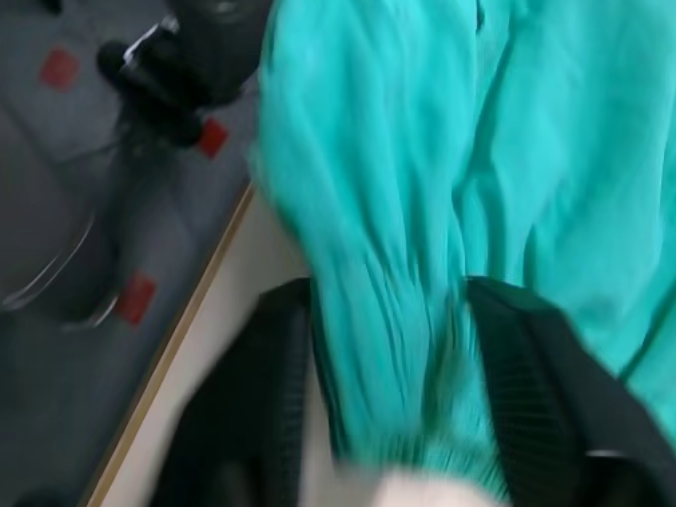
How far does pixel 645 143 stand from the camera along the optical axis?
0.404ft

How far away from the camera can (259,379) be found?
2.80 inches

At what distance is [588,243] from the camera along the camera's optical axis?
0.114m

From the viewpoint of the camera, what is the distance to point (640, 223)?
0.375ft

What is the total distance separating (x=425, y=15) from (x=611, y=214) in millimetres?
59

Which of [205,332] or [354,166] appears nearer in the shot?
[354,166]

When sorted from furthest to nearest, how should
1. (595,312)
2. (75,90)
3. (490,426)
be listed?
(75,90)
(595,312)
(490,426)

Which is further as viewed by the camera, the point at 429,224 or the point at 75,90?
the point at 75,90

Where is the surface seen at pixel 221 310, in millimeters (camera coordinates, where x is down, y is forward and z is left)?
(13, 125, 28)

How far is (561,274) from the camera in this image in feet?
0.369

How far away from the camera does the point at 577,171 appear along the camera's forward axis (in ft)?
0.390

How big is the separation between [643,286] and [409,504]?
70mm

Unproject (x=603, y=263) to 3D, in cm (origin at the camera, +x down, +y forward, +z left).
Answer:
(0.2, 11.3, -5.7)

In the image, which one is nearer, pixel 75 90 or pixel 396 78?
pixel 396 78

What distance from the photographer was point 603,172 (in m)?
0.118

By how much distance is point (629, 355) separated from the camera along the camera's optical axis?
116mm

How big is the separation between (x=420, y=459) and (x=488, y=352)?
1.14 inches

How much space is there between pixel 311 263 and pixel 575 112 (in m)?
0.075

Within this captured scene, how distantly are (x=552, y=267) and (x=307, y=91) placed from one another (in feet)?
0.209

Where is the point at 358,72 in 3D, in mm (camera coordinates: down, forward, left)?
(-34, 97, -4)

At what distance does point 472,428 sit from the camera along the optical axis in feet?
0.329

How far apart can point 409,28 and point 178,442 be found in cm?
8.7

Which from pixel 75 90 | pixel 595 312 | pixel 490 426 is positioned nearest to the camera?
pixel 490 426
